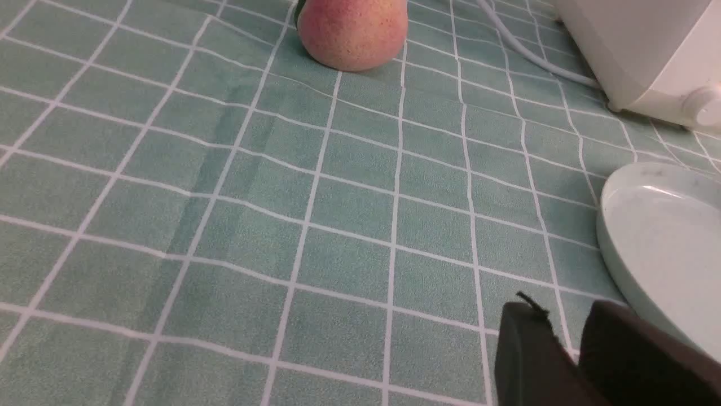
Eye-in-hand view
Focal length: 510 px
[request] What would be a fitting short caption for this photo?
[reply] Fruit and dish on checked tablecloth
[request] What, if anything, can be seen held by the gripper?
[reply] No object can be seen held by the gripper.
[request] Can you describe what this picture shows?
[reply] A green cloth with a white grid pattern has a reddish round fruit at the top, a white dish and part of a pale appliance with a cord on the right, and dark gripper fingers at the bottom right.
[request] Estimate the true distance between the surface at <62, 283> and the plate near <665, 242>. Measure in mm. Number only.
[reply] 344
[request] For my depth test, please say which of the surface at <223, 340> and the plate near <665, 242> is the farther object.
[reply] plate near <665, 242>
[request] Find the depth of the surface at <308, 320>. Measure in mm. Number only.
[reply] 213
